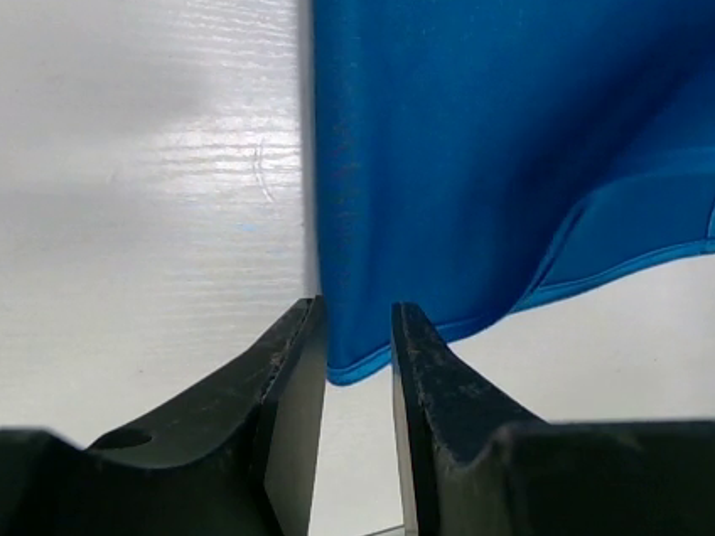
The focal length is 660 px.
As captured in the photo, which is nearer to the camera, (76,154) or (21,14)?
(21,14)

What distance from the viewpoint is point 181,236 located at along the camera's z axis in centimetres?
21.0

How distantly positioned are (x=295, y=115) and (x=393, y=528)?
0.222 meters

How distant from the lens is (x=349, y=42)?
0.663ft

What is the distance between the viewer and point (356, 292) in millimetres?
247

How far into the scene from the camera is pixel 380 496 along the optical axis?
317 mm

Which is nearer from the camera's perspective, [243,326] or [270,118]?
[270,118]

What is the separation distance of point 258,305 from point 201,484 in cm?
17.5

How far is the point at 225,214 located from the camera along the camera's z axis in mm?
213

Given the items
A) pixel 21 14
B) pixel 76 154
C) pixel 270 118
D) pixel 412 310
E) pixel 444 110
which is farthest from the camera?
pixel 444 110

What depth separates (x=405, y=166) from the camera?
232 mm

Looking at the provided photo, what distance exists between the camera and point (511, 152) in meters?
0.251

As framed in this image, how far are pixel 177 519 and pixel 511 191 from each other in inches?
8.87

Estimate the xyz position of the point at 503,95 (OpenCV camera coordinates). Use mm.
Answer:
(53, -63, 237)

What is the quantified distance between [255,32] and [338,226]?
72mm

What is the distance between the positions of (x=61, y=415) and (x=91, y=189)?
7.8 cm

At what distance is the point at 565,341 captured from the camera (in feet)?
1.078

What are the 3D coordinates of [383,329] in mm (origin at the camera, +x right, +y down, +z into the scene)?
(10, 24, 263)

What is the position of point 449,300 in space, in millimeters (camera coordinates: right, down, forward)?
(38, 13, 273)

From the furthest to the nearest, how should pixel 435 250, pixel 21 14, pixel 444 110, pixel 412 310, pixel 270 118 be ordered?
1. pixel 435 250
2. pixel 444 110
3. pixel 270 118
4. pixel 21 14
5. pixel 412 310

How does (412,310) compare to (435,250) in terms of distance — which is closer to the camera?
(412,310)

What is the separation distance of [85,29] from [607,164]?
0.690ft

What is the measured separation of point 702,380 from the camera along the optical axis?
16.33 inches
